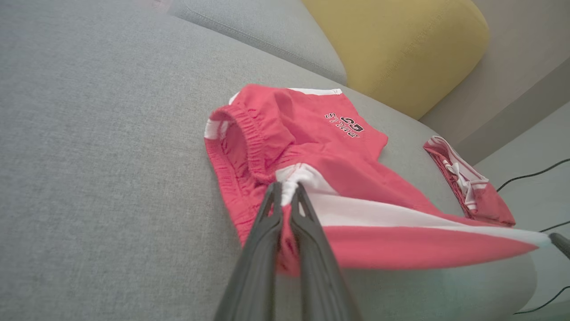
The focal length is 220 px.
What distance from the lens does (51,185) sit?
14.1 centimetres

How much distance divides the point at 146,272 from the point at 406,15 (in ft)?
2.762

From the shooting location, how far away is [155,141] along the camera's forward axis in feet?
0.637

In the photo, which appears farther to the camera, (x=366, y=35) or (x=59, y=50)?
(x=366, y=35)

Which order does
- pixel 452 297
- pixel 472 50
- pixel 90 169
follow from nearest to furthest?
pixel 90 169, pixel 452 297, pixel 472 50

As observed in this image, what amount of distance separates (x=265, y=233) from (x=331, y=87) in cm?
43.4

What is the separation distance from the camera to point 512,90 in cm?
63.0

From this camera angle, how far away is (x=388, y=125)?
0.458 metres

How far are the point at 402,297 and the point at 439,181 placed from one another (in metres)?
0.265

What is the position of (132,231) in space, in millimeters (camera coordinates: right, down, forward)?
(-109, 50, 150)

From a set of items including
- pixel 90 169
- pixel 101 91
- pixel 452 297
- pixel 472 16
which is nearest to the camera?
pixel 90 169

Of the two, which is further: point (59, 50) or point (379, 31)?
point (379, 31)

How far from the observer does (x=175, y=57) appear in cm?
28.1

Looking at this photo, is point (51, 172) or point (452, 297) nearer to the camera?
point (51, 172)

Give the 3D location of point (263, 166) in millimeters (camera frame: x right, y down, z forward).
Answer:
(-18, 5, 184)

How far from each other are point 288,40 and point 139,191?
0.608m

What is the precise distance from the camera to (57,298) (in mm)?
117

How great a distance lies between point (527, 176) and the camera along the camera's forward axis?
2.312 feet

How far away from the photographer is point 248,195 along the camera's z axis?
17.6 centimetres

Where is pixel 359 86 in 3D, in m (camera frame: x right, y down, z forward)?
(0.257, -0.254, 0.760)

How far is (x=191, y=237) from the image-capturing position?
166 mm

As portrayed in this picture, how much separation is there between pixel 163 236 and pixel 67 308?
65 mm

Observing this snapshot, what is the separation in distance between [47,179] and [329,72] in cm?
69.1
